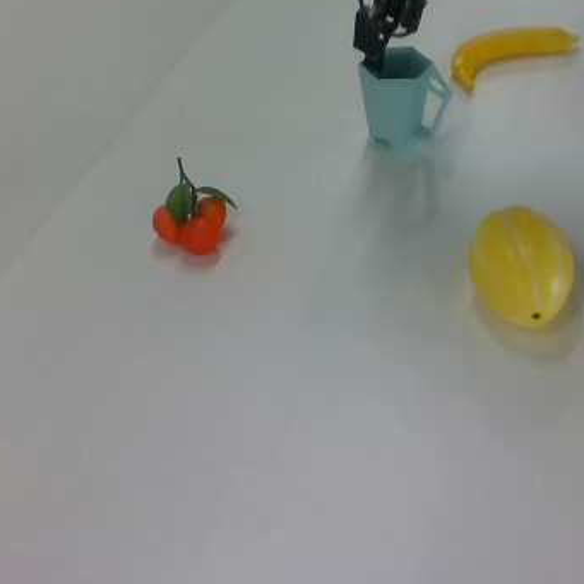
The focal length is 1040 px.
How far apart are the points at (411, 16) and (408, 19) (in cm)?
0.9
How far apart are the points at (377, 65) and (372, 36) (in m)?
0.07
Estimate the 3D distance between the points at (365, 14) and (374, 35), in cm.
2.5
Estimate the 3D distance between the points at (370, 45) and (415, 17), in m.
0.11
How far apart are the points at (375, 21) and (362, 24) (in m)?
0.02
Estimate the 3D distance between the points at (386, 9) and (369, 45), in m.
0.05
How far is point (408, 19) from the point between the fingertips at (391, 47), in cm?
3.9
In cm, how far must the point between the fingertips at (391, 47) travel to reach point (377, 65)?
4.3
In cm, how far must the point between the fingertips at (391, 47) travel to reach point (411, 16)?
4.3
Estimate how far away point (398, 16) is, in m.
1.14
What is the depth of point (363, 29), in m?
1.13
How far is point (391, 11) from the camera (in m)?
1.13
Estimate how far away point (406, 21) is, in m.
1.24
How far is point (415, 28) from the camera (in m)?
1.24
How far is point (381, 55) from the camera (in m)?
1.18
